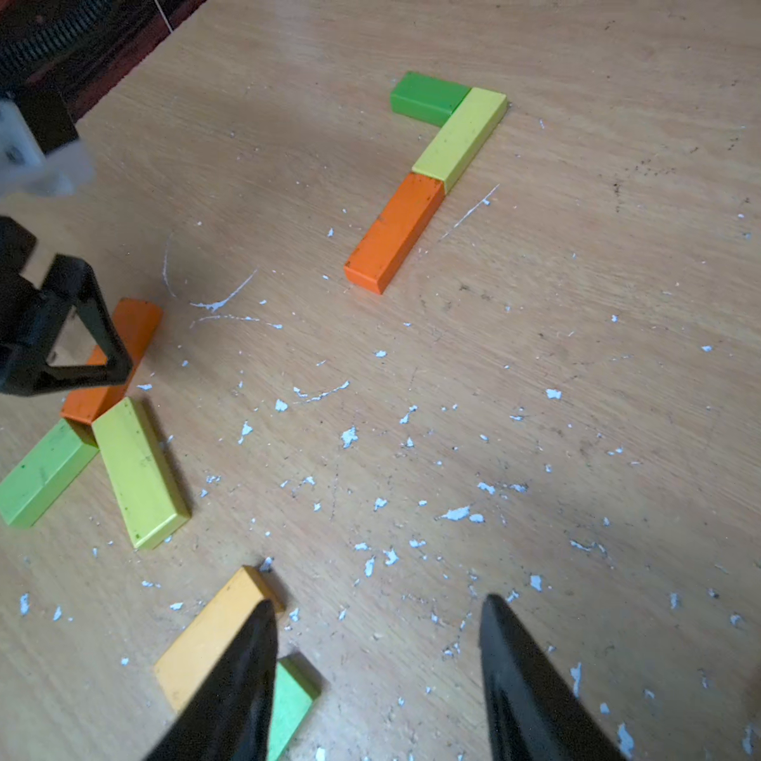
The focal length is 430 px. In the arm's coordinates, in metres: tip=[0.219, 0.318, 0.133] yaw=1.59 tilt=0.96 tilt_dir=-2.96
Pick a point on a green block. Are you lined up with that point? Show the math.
Green block: at (296, 692)
Going straight down, the gripper lands at: (424, 618)
Gap right in the image ≈ -0.059 m
Gap up in the image ≈ -0.028 m
Image right, in the arm's axes = (cos(yaw), sin(yaw)) = (cos(1.59), sin(1.59)) = (-0.019, 1.000)
Image up, in the arm's axes = (-sin(yaw), cos(yaw)) = (-1.000, -0.019)
Move = gap right × image right + gap up × image up = -0.059 × (-0.019, 1.000) + (-0.028) × (-1.000, -0.019) = (0.029, -0.058) m
Goal = tip + move = (0.219, 0.318) + (0.029, -0.058) = (0.248, 0.260) m
Length of the move = √(0.029² + (-0.058)²) = 0.065 m
Lined up (within 0.02 m)? 0.065 ≥ 0.02, so no
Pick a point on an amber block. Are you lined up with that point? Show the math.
Amber block: at (206, 633)
Going straight down, the gripper lands at: (424, 618)
Gap right in the image ≈ -0.105 m
Gap up in the image ≈ -0.007 m
Image right, in the arm's axes = (cos(yaw), sin(yaw)) = (cos(1.59), sin(1.59)) = (-0.019, 1.000)
Image up, in the arm's axes = (-sin(yaw), cos(yaw)) = (-1.000, -0.019)
Move = gap right × image right + gap up × image up = -0.105 × (-0.019, 1.000) + (-0.007) × (-1.000, -0.019) = (0.009, -0.105) m
Goal = tip + move = (0.219, 0.318) + (0.009, -0.105) = (0.228, 0.213) m
Length of the move = √(0.009² + (-0.105)²) = 0.105 m
Lined up (within 0.02 m)? 0.105 ≥ 0.02, so no
